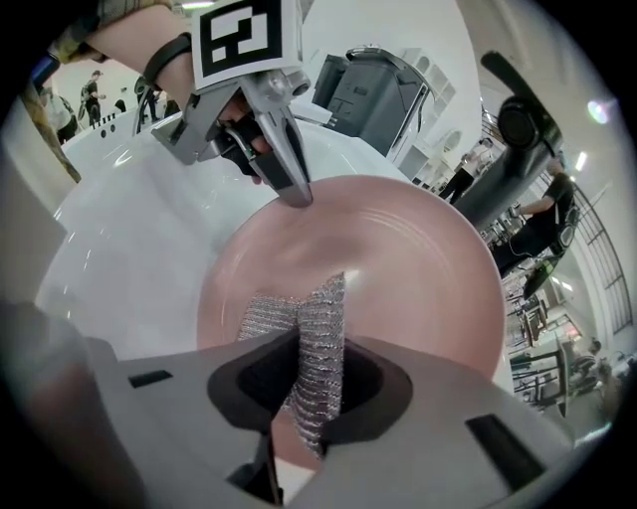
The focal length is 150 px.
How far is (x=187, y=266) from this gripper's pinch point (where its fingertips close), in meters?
0.147

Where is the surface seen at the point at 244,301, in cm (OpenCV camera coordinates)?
(-7.3, 4.7, 14.2)

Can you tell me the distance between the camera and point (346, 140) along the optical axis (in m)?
0.292

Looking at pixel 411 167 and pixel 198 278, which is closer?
pixel 198 278

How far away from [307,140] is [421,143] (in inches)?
95.35

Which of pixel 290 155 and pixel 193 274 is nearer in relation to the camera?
pixel 290 155

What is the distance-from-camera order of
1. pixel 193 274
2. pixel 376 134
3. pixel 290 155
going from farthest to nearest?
pixel 376 134 → pixel 193 274 → pixel 290 155

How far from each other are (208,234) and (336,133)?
355mm

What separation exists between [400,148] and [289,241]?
1.324 m

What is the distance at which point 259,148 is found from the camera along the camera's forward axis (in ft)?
0.331

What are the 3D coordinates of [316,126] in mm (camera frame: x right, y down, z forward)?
(0, -298, 282)

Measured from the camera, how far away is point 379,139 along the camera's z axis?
855mm

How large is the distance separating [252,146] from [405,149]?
139.2cm

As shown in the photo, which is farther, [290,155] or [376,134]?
[376,134]

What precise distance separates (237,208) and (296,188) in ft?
0.350

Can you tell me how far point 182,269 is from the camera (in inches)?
5.31

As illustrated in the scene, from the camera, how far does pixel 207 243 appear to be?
0.158 m

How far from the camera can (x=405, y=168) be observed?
2008mm

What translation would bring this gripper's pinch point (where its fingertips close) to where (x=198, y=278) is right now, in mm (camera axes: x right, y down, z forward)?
(-122, -28, 33)

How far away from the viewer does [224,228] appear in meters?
0.172

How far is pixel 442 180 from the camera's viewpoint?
2462 mm

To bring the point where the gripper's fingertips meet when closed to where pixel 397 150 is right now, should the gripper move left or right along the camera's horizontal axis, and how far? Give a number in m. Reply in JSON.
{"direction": "right", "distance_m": 0.642}

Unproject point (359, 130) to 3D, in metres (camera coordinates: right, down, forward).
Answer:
(0.293, -0.839, 0.807)

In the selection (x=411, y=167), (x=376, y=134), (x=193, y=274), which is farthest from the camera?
(x=411, y=167)

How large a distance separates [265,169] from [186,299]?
152mm

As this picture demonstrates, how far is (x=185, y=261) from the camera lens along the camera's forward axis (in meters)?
0.139
